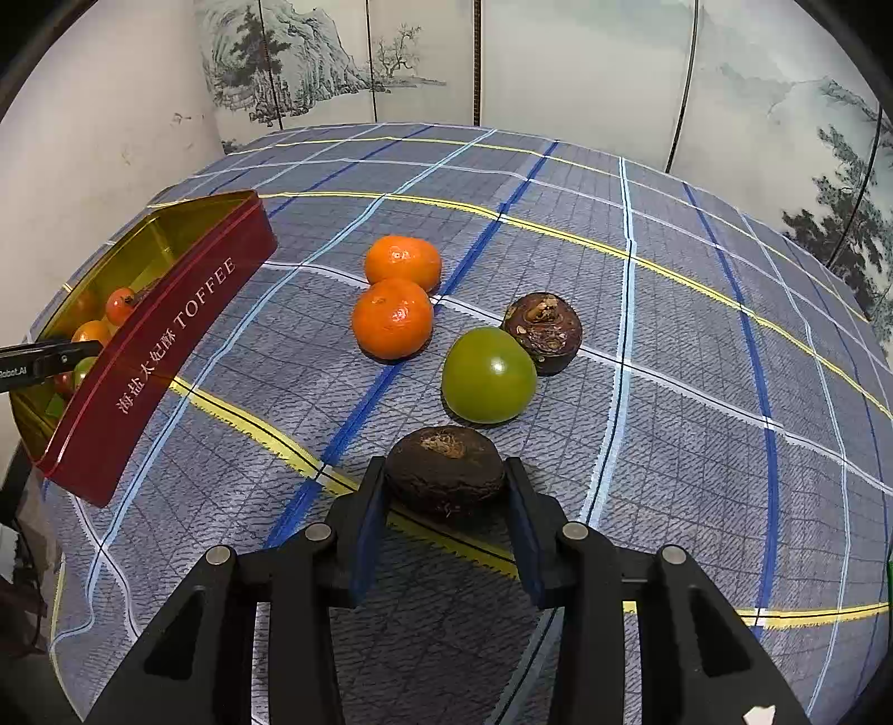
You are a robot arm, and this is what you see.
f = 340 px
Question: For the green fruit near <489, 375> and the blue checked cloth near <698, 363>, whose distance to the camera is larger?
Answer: The blue checked cloth is farther.

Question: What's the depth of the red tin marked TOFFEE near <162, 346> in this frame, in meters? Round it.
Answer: Estimated at 0.15 m.

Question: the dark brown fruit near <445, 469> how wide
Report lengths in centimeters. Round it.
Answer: Something like 4 cm.

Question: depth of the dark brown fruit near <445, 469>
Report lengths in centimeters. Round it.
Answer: I'd estimate 10 cm.

